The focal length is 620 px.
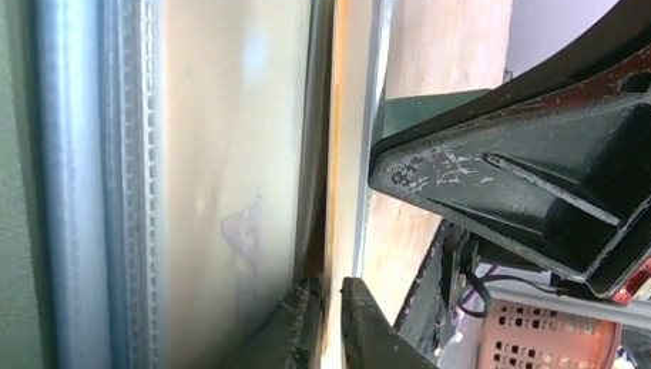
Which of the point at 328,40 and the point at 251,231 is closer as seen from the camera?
the point at 251,231

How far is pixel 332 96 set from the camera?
0.506ft

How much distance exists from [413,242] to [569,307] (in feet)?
2.025

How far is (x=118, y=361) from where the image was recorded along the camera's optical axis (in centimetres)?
9.2

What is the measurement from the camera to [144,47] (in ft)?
0.278

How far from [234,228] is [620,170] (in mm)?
136

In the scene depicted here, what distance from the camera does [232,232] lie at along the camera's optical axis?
119mm

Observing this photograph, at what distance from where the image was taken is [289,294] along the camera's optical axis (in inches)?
5.86

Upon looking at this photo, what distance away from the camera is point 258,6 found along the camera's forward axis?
116mm

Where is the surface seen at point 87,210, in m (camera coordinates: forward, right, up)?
(0.080, -0.031, -0.003)

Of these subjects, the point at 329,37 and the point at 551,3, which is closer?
the point at 329,37

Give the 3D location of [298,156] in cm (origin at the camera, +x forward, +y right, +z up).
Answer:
(14.5, -0.6, 0.7)

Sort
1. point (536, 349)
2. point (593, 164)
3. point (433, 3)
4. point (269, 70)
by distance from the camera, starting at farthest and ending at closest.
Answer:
point (536, 349), point (433, 3), point (593, 164), point (269, 70)

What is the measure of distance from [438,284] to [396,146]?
0.822ft

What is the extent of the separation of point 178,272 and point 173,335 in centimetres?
1.1

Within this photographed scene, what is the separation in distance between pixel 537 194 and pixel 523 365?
0.758 meters

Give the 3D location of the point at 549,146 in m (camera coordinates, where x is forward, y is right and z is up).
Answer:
(0.190, 0.069, 0.012)

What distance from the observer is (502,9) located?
1.837 ft

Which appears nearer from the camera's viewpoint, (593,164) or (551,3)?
(593,164)

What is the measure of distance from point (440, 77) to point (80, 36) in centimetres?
26.8

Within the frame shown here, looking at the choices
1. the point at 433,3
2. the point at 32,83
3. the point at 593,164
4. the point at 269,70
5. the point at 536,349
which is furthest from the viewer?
the point at 536,349

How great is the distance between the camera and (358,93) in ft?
0.562

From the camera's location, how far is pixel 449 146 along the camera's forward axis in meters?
0.186
